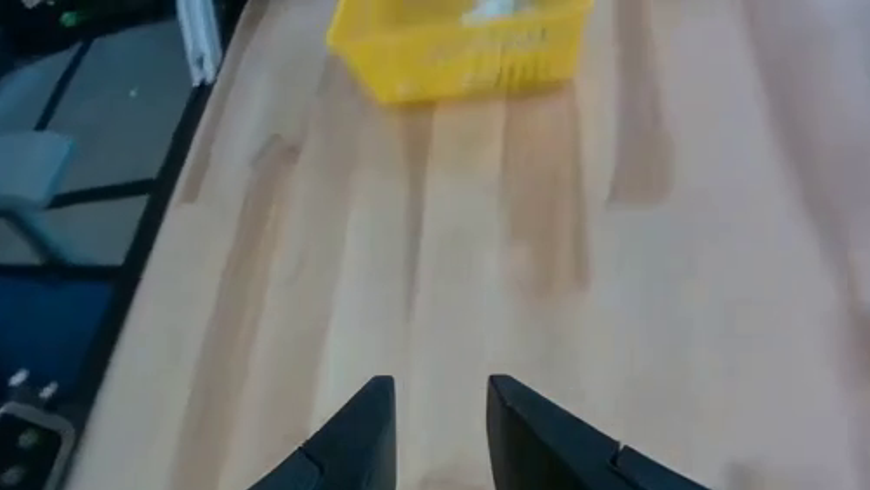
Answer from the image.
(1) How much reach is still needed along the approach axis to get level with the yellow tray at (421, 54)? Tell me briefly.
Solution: Looks like 25.9 centimeters.
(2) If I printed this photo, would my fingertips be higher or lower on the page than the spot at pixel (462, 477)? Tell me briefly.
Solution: The fingertips are higher in the photo.
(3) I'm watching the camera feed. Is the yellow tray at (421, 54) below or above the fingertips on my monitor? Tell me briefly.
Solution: The yellow tray at (421, 54) appears above the fingertips in the picture.
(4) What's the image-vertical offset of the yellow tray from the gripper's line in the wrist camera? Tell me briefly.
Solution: Go 7.9 centimeters up.
